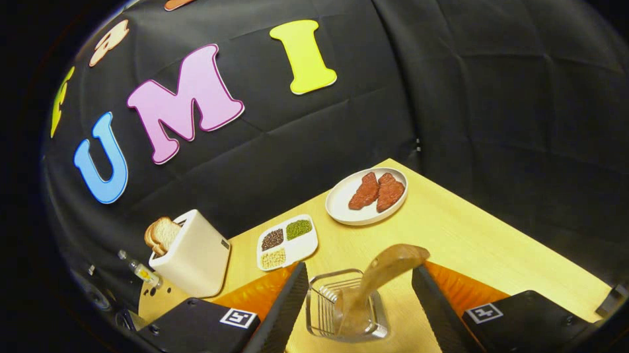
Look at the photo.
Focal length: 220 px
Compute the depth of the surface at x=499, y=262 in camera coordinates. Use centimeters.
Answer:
18.8 cm
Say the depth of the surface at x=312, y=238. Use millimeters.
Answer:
430 mm
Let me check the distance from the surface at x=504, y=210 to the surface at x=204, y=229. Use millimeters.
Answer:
1047 mm
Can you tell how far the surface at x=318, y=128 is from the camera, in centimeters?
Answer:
66.5 cm
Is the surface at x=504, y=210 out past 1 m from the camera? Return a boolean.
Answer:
false
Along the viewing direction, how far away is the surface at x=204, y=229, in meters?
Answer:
0.489 m
